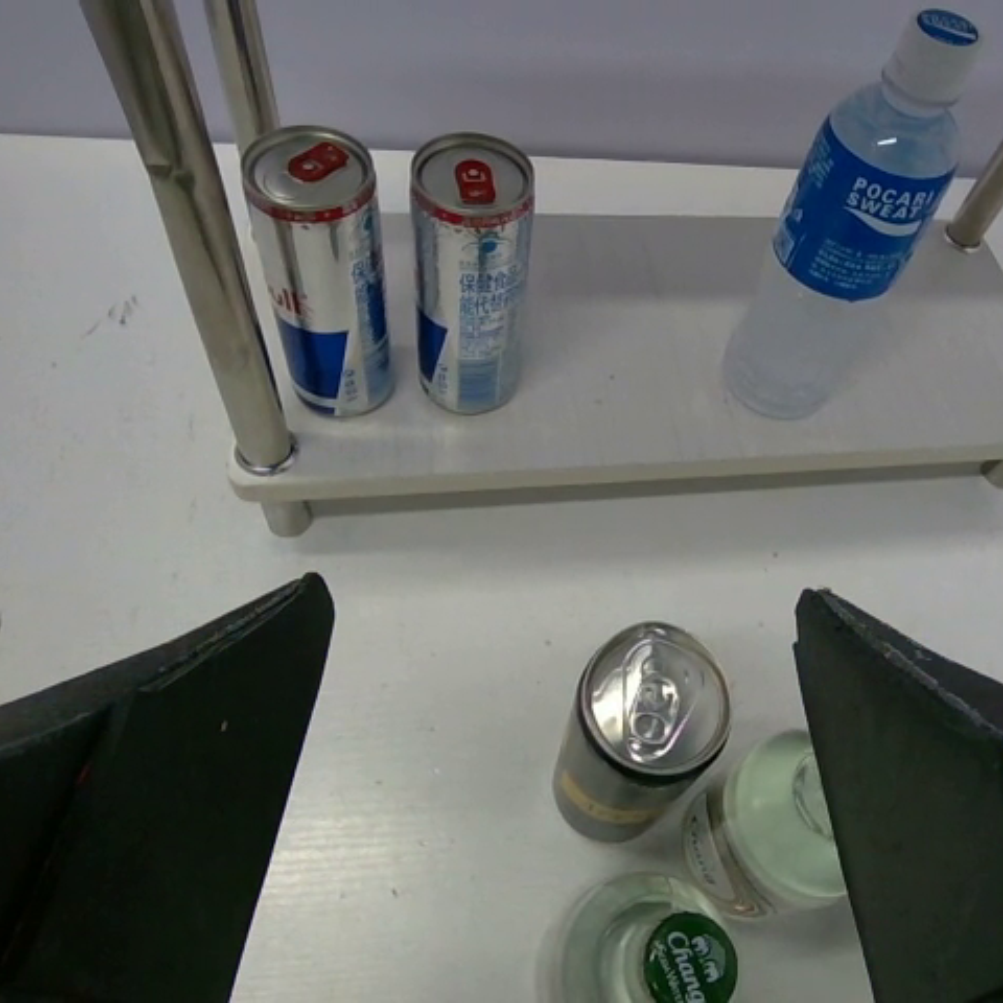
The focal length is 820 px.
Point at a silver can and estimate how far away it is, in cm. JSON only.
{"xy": [473, 182], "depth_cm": 33.6}
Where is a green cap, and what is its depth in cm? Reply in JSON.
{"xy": [690, 966], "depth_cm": 22.5}
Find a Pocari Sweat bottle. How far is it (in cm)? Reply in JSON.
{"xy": [880, 161], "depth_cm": 34.0}
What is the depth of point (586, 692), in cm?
28.6
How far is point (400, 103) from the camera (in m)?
0.61
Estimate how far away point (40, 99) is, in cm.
57.4
